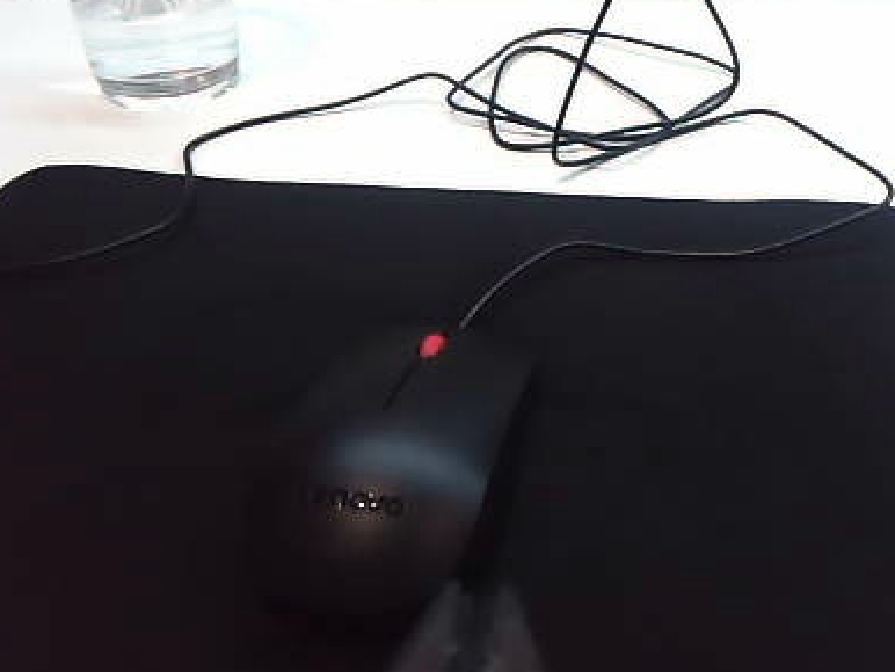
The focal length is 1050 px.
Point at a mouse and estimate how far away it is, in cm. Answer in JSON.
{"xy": [369, 478], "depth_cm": 25.5}
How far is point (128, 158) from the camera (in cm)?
45.0
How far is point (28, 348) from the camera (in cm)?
33.5
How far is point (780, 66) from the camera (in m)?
0.534
